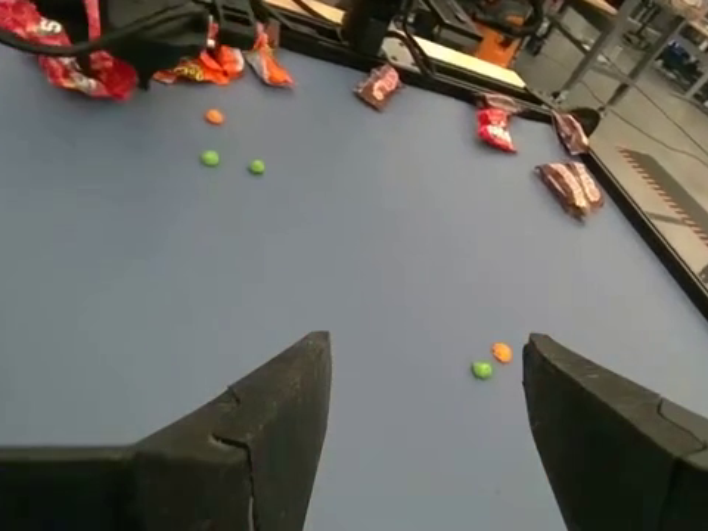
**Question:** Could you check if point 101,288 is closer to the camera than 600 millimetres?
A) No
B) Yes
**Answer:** B

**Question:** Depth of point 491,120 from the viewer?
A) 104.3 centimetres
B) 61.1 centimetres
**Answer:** B

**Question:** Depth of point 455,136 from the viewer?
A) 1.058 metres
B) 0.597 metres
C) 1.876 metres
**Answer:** B

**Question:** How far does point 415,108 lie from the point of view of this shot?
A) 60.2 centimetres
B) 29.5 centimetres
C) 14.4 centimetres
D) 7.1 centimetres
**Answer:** A

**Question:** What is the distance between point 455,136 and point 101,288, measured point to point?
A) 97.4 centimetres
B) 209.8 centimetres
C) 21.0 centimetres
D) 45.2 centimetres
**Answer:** D

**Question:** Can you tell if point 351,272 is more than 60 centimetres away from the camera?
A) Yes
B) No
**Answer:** B

